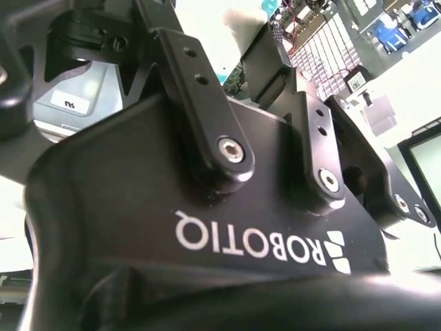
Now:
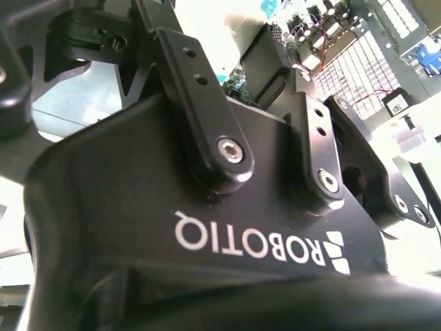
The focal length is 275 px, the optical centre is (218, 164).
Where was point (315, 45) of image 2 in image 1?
[287, 29]
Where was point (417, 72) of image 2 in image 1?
[378, 50]
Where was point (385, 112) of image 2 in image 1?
[346, 89]
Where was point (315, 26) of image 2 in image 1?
[287, 10]
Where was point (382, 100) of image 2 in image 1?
[344, 78]
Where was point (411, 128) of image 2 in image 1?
[368, 104]
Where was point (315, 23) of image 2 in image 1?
[285, 7]
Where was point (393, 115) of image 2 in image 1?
[352, 92]
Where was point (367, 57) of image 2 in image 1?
[335, 39]
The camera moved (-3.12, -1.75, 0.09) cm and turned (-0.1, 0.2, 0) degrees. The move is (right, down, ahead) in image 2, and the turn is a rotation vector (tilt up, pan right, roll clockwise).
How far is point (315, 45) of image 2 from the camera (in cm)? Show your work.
In image 1: (287, 29)
Lens distortion: small
With the camera's turn undone = (287, 29) rotated by (0.1, -0.2, 0) degrees = (286, 29)
Disparity in x = 286 - 315 = -29 px
Pixels from centre = 286 - 218 = 68 px
Depth = (focal length × move right - pixels from centre × move ahead) / disparity = (275 × (-3.12) - 68 × 0.09) / (-29) = (-858 - 6.12) / (-29) = -864.12 / (-29) = 29.8 cm
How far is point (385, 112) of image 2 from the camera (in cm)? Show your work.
In image 1: (346, 89)
Lens distortion: small
With the camera's turn undone = (346, 89) rotated by (0.1, -0.2, 0) degrees = (345, 89)
Disparity in x = 345 - 385 = -40 px
Pixels from centre = 345 - 218 = 127 px
Depth = (focal length × move right - pixels from centre × move ahead) / disparity = (275 × (-3.12) - 127 × 0.09) / (-40) = (-858 - 11.43) / (-40) = -869.43 / (-40) = 21.7 cm
